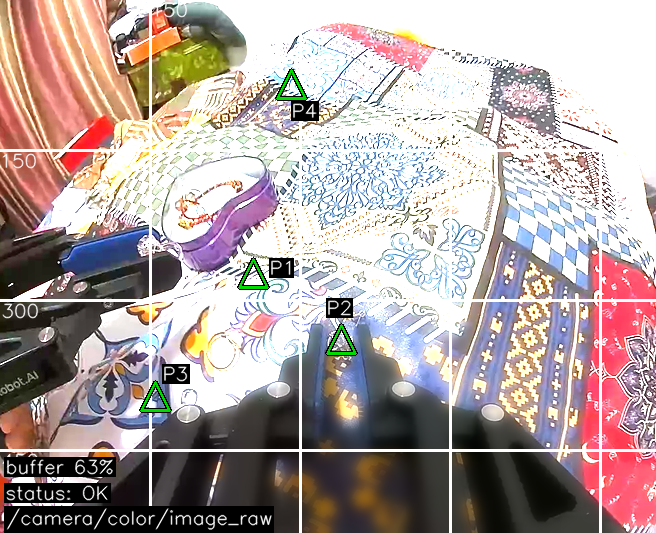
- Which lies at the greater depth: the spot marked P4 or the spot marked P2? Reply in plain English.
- Depth comparison of the spot marked P4 and the spot marked P2: the farther is the spot marked P4.
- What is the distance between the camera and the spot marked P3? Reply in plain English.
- In this image, the depth of the spot marked P3 is roughly 5 inches.
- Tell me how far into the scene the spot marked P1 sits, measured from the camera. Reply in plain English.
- The depth of the spot marked P1 is 7 inches.
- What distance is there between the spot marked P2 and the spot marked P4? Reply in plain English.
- Measured in 3D, the distance from the spot marked P2 to the spot marked P4 is 18 inches.
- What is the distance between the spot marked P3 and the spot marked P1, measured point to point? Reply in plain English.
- Straight-line distance, the spot marked P3 to the spot marked P1: 4 inches.
